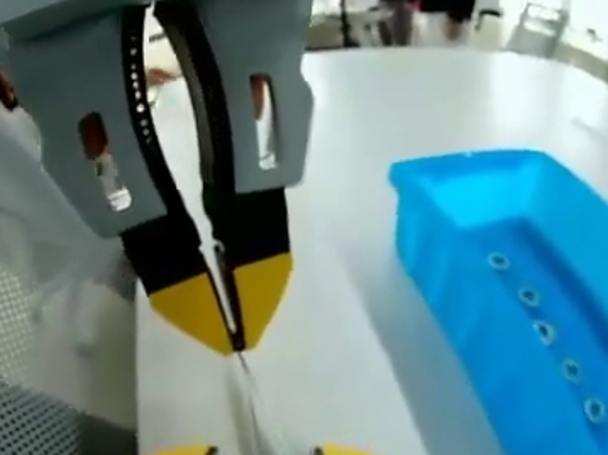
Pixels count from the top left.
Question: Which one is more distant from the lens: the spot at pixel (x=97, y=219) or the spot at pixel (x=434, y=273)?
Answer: The spot at pixel (x=434, y=273)

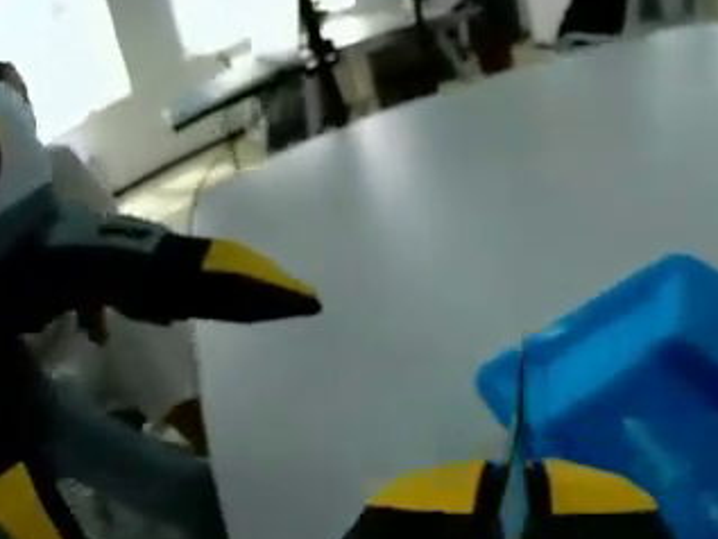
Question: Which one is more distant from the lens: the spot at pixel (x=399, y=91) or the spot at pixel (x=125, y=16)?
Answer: The spot at pixel (x=125, y=16)

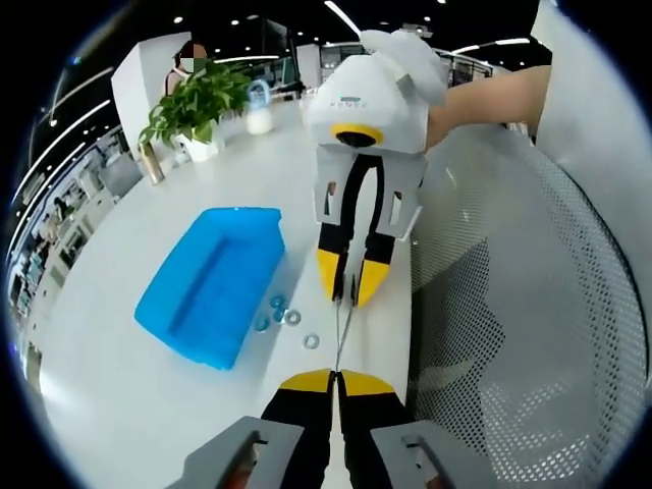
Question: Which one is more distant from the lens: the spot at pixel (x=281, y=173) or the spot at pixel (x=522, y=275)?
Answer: The spot at pixel (x=281, y=173)

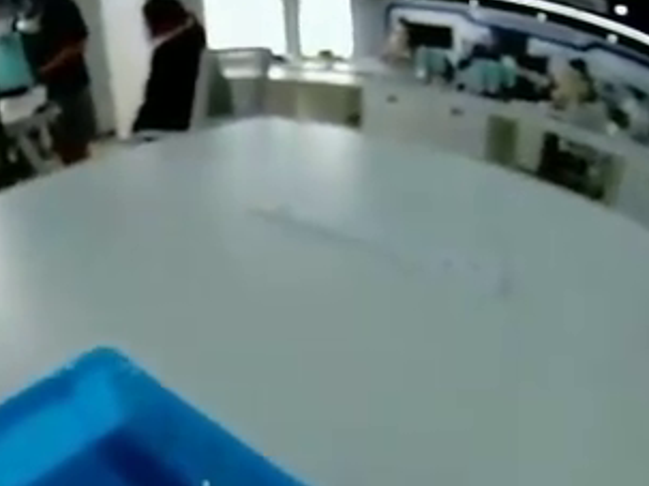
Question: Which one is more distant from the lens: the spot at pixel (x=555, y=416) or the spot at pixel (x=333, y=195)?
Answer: The spot at pixel (x=333, y=195)

